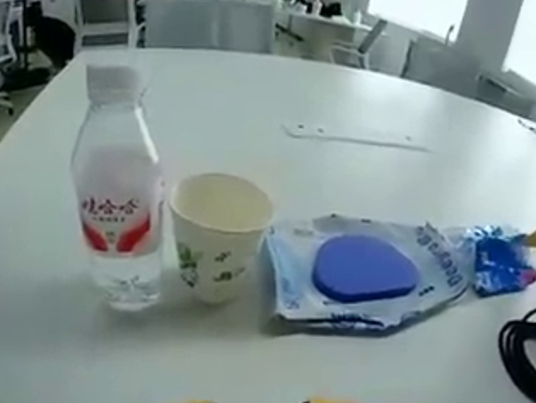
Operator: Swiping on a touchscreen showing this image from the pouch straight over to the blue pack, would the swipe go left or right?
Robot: Right.
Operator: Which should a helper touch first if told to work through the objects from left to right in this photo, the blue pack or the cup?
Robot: The cup.
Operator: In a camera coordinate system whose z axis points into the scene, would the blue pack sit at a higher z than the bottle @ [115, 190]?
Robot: Yes.
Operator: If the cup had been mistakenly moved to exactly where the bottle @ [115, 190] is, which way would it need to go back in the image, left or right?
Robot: Right.
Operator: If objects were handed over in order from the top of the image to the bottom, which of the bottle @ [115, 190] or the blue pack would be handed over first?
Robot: The bottle.
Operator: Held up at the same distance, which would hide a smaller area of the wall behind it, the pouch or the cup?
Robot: The cup.
